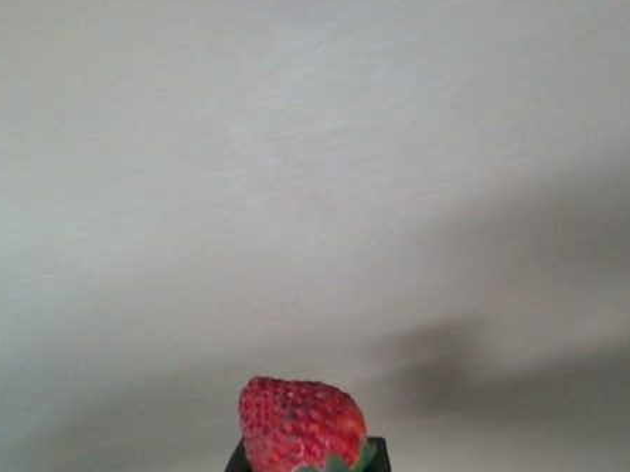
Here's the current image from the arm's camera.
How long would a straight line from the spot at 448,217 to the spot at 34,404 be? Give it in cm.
My estimate is 23 cm.
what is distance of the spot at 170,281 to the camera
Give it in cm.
That's 25 cm.
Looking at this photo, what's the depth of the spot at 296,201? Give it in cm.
Looks like 22 cm.
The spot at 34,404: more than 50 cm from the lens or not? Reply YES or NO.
NO
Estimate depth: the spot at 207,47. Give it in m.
Maybe 0.22 m.
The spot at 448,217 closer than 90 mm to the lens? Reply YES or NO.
NO
